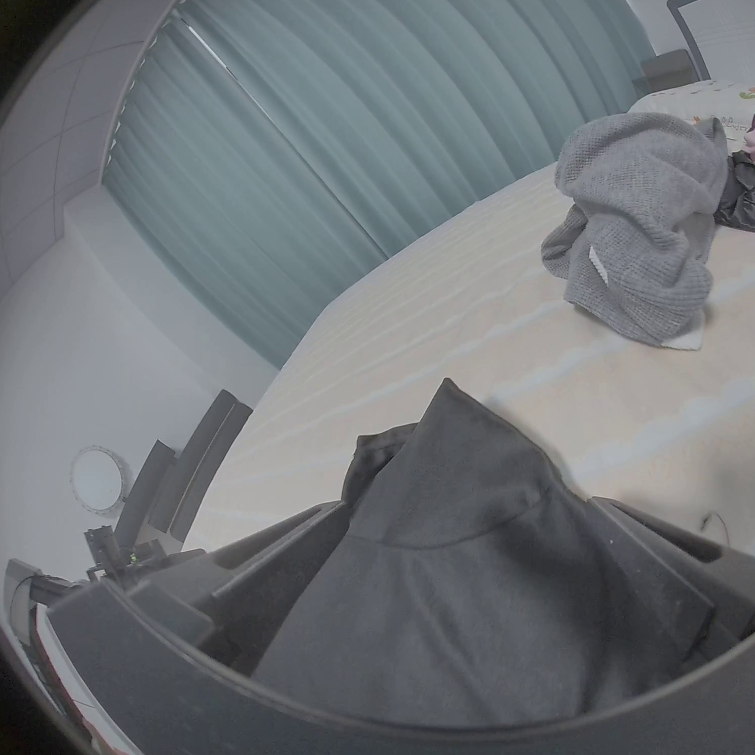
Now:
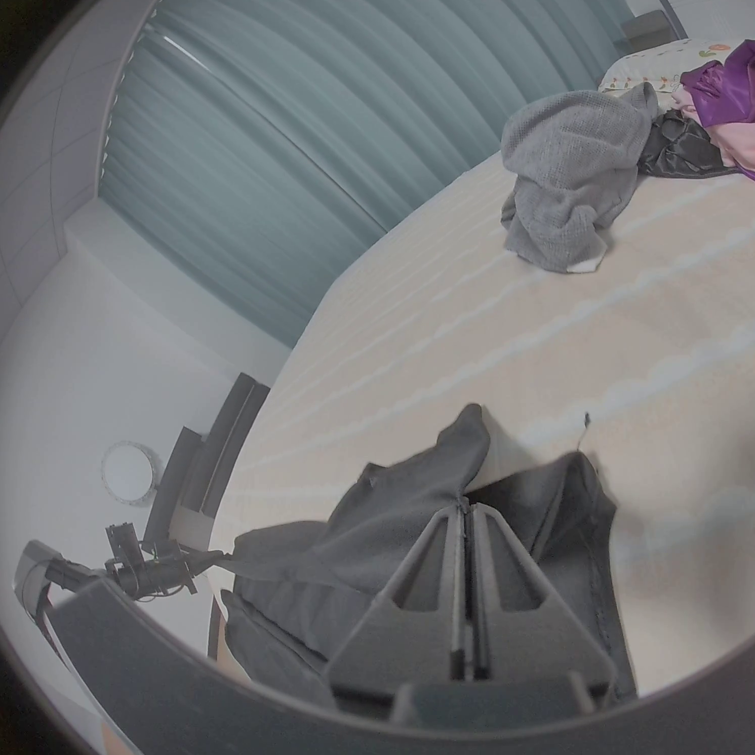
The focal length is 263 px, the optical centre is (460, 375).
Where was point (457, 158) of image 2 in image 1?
[466, 188]
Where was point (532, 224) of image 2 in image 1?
[626, 274]
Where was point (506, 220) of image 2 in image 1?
[549, 259]
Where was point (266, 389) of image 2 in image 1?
[247, 409]
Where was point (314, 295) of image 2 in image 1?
[307, 317]
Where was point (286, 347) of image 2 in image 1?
[273, 367]
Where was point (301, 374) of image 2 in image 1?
[281, 412]
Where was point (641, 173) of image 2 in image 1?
[716, 221]
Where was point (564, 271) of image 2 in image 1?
[657, 345]
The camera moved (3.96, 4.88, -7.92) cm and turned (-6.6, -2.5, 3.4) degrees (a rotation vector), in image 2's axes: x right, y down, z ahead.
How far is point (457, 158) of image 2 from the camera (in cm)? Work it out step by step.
Match in image 1: (466, 188)
Lens distortion: too large to triangulate
Estimated depth ≈ 105.0 cm
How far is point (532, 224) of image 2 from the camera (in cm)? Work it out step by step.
Match in image 1: (626, 274)
Lens distortion: too large to triangulate
Estimated depth ≈ 20.4 cm
